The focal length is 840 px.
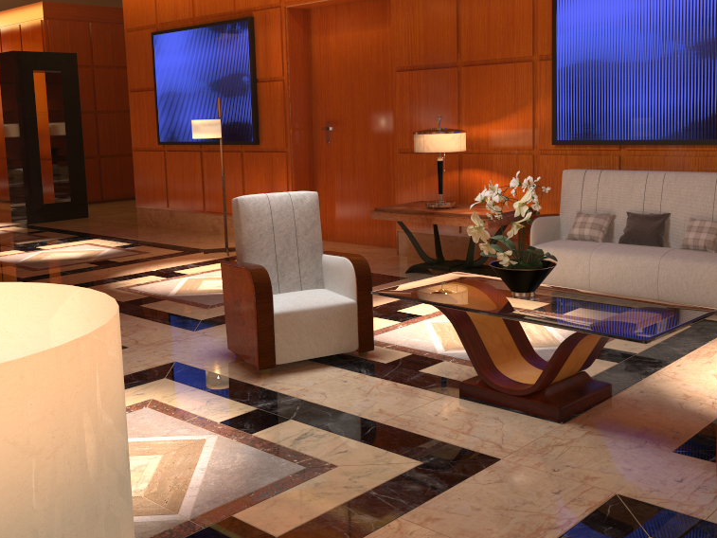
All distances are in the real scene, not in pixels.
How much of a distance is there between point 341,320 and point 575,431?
1581 mm

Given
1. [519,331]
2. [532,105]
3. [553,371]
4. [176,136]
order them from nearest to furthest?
1. [553,371]
2. [519,331]
3. [532,105]
4. [176,136]

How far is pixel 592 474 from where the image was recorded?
333cm

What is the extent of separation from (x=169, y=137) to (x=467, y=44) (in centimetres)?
478

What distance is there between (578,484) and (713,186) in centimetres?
355

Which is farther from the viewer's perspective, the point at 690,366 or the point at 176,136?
the point at 176,136

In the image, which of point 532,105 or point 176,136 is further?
point 176,136

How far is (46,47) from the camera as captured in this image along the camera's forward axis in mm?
14172

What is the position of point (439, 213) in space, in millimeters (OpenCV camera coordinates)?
(681, -465, 7007)

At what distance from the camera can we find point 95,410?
1.93ft

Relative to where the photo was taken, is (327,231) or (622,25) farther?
(327,231)

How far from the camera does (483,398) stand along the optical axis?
4.19 m

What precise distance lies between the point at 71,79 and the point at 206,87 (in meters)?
3.43

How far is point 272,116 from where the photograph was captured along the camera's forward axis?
9.50 meters

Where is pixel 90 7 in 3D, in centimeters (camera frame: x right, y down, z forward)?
(-475, -464, 1466)

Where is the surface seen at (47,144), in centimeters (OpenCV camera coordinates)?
(-542, -217, 1454)

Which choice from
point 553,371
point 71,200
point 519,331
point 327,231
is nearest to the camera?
point 553,371

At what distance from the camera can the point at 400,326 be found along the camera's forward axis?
571 centimetres

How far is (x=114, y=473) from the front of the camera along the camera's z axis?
2.03 feet

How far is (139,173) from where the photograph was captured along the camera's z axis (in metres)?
11.5

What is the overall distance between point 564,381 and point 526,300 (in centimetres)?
43

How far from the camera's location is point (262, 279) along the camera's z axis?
15.2ft

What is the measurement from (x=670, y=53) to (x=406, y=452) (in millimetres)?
4202
